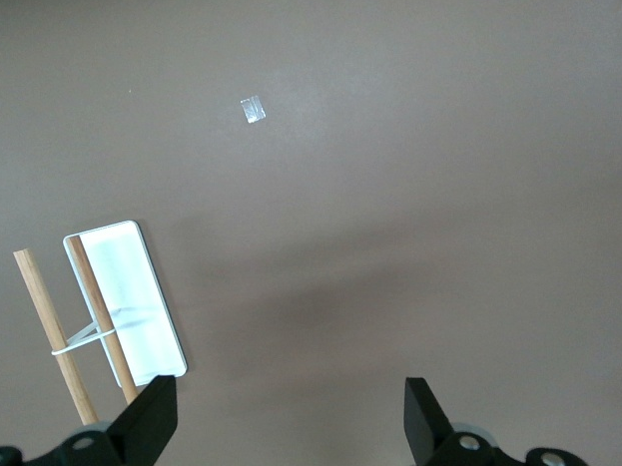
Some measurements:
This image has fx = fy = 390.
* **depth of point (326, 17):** 49 cm
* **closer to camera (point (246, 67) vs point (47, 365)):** point (246, 67)
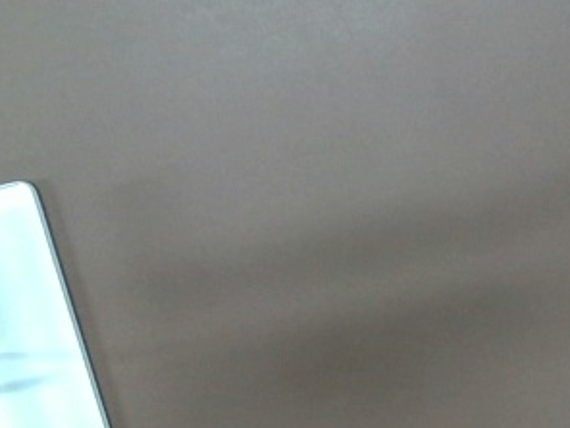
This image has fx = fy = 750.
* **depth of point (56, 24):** 52 cm
